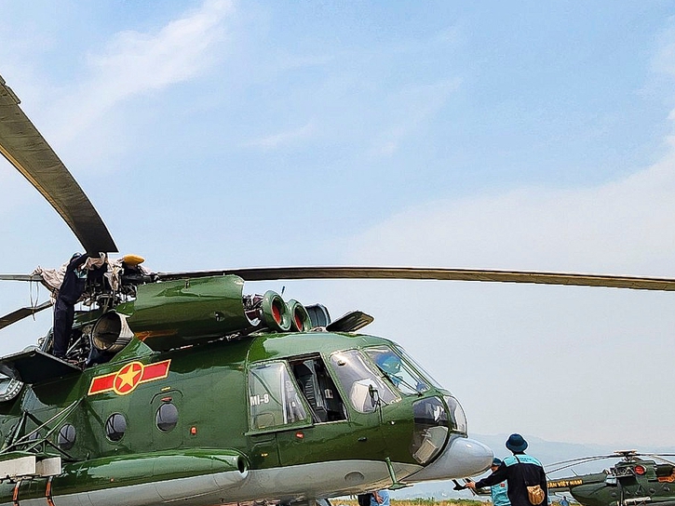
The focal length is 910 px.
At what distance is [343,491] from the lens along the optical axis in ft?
34.0

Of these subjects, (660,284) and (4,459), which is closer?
(660,284)

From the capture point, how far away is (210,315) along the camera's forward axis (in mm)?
10553

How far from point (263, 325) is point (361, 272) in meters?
1.55

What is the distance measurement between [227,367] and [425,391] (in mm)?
2228

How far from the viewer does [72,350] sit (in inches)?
452

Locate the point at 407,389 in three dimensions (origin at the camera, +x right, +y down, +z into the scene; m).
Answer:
(0.69, 1.46, 10.27)

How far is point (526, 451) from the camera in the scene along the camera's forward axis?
39.2ft

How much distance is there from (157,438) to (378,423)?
2.66 m

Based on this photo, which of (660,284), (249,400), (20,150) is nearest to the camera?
(20,150)

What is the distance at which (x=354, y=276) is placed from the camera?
33.2 ft

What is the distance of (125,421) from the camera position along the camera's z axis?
11.0m

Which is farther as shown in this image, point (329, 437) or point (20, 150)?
point (329, 437)

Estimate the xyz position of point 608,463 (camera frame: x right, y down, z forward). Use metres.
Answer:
(9.68, 7.70, 36.45)

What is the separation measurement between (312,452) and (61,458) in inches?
131

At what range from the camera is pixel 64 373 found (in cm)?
1152

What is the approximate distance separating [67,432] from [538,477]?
18.4 ft

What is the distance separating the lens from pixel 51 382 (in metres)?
11.6

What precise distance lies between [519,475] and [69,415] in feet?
17.8

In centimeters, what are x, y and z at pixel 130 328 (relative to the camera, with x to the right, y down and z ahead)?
(-250, 92, 1082)

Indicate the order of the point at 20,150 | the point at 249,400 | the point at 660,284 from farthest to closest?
the point at 249,400 > the point at 660,284 > the point at 20,150

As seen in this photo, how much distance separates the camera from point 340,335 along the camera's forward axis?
35.5ft

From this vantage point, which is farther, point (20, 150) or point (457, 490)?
point (457, 490)
